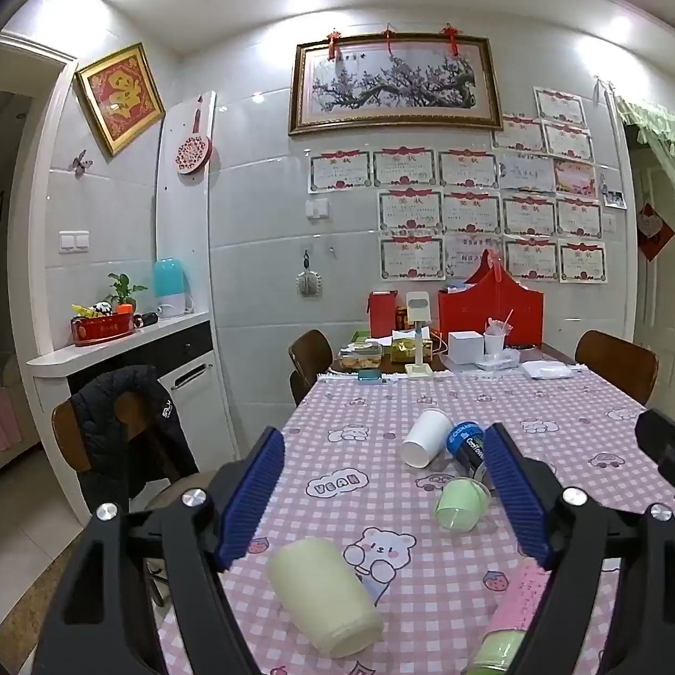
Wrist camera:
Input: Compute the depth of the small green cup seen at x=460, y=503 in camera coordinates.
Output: About 35 cm.
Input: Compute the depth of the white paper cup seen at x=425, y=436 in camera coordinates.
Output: About 51 cm.
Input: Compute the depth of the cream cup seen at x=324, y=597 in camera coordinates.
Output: About 21 cm.
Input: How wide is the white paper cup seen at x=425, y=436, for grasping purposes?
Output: Probably around 6 cm.
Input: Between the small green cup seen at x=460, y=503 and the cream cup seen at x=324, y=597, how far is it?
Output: They're about 20 cm apart.
